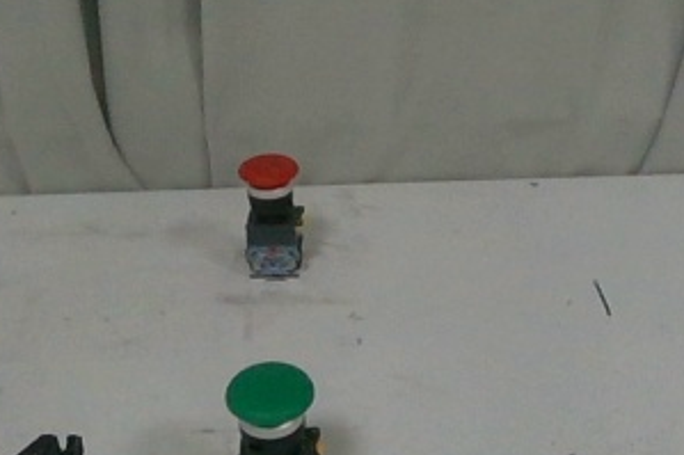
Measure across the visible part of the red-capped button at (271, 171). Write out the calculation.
Actual span: about 3.7 cm
Opposite edges: (239, 171), (298, 171)
Apparent span = 298 - 239 = 59 px
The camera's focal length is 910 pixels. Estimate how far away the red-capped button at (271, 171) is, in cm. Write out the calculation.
Distance from the camera = focal length * actual span / apparent span = 910 * 3.7 / 59 = 57.1 cm
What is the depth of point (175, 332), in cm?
55.7
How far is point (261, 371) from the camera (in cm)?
40.2
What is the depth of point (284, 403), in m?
0.386
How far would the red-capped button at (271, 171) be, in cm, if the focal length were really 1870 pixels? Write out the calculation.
Distance from the camera = focal length * actual span / apparent span = 1870 * 3.7 / 59 = 117.3 cm
